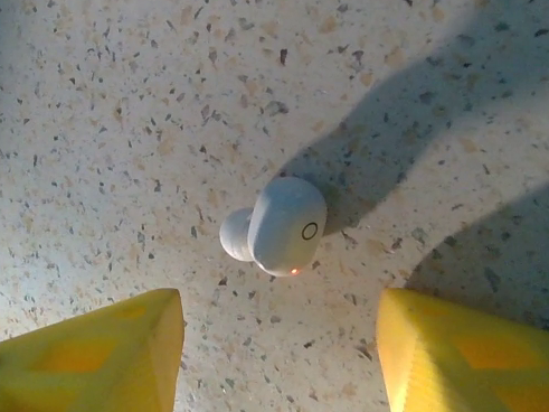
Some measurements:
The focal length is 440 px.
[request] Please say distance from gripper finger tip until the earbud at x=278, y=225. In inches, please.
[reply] 0.8 inches.
